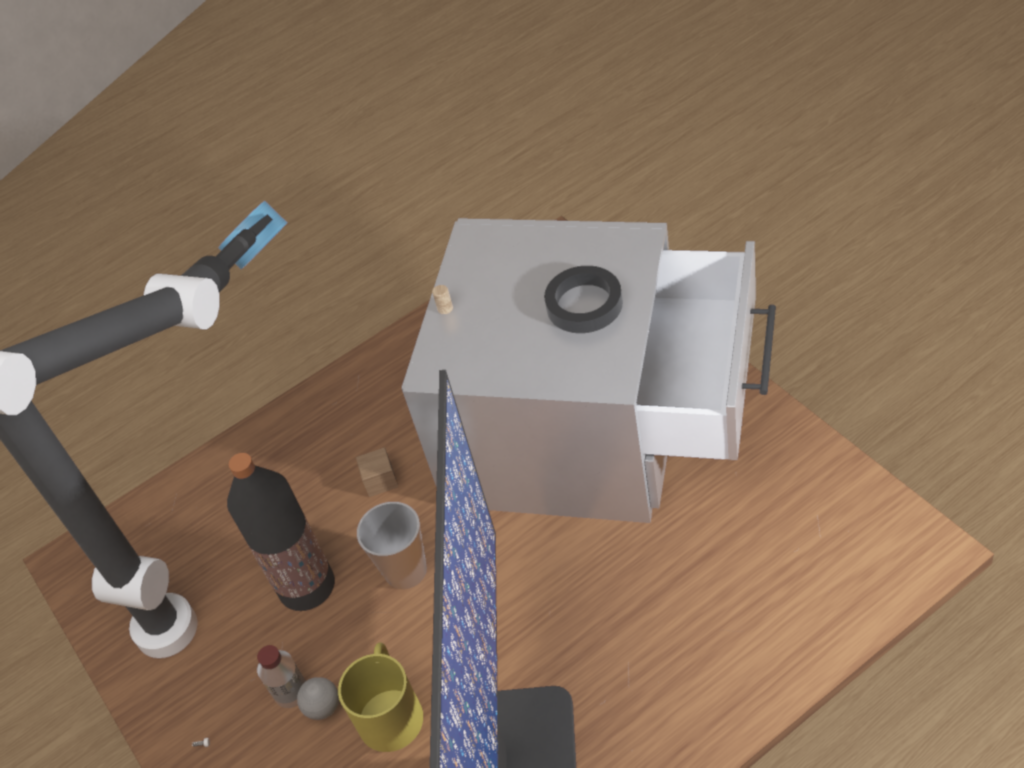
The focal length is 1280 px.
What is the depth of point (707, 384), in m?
1.841
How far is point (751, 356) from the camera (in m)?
3.102
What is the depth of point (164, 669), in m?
1.854
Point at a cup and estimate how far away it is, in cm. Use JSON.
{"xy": [390, 537], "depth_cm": 188.4}
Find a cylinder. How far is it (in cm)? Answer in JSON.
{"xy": [442, 299], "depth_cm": 180.7}
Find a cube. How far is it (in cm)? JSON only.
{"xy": [377, 472], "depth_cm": 196.2}
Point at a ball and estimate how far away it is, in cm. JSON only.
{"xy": [318, 698], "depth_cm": 172.5}
